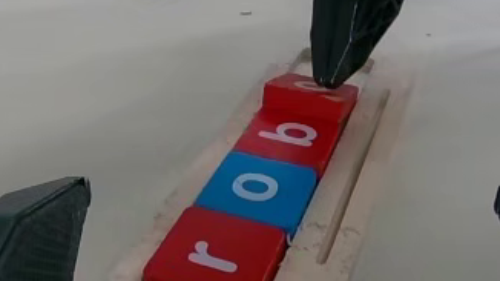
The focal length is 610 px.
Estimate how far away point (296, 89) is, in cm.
24.5
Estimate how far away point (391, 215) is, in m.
0.220
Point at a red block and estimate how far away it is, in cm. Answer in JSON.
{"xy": [215, 261], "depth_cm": 17.6}
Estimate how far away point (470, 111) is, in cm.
27.8
